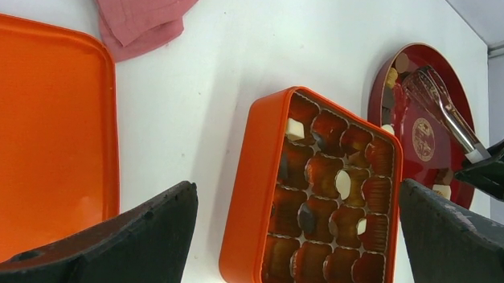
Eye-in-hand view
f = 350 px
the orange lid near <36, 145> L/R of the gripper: Left.
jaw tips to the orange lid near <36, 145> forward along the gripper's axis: 6 centimetres.
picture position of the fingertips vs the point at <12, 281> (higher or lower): Higher.
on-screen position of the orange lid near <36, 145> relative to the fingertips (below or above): Above.
